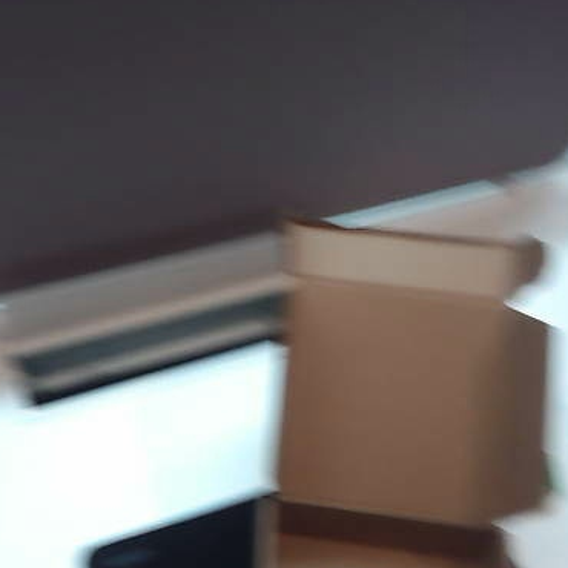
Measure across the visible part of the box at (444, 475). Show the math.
Physical size ≈ 20.8 cm
Opposite edges: (278, 475), (542, 476)
Size in the image = √((542 − 278)² + (476 − 475)²) = 264 px
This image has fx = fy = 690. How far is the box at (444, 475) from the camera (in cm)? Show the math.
Distance = focal length × physical size ÷ size in the image = 690 × 20.8 ÷ 264 = 54.4 cm
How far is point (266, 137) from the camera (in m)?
0.704
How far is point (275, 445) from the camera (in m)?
0.588
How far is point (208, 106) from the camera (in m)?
0.646
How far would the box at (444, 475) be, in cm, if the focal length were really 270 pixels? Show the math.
Distance = focal length × physical size ÷ size in the image = 270 × 20.8 ÷ 264 = 21.3 cm
